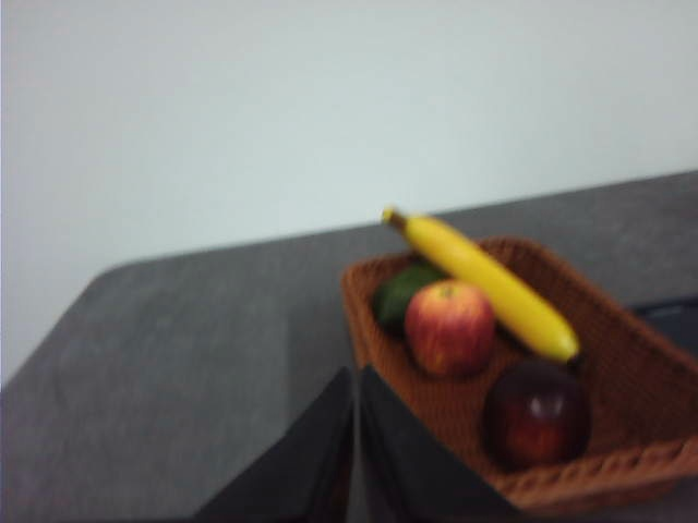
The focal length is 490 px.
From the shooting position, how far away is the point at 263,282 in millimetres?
608

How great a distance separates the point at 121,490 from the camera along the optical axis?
336 mm

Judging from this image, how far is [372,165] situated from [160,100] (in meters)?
0.290

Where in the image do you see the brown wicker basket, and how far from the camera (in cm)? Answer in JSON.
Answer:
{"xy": [644, 381], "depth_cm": 31.7}

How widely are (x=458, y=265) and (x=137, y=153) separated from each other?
462 millimetres

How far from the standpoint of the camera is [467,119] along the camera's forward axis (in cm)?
71.0

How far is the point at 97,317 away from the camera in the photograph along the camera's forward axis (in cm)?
57.5

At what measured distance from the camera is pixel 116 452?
0.369m

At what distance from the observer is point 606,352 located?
351 mm

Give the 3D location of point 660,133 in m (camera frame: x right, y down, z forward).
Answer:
(0.474, -0.202, 0.779)

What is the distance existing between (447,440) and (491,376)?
75 millimetres

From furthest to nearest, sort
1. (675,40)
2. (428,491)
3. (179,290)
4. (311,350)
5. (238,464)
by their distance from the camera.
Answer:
(675,40), (179,290), (311,350), (238,464), (428,491)

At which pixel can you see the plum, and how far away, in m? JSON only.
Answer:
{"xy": [537, 412], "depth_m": 0.273}

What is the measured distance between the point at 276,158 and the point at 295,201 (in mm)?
67

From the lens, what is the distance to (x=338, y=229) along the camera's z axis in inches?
29.47

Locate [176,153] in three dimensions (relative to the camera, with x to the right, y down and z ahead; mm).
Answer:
(-241, -146, 661)

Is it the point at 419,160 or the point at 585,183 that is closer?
the point at 419,160

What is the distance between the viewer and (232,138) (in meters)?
0.665

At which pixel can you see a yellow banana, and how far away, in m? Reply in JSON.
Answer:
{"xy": [485, 281], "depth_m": 0.413}

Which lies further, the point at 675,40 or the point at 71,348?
the point at 675,40

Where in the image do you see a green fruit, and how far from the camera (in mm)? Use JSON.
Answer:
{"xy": [400, 292], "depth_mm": 419}
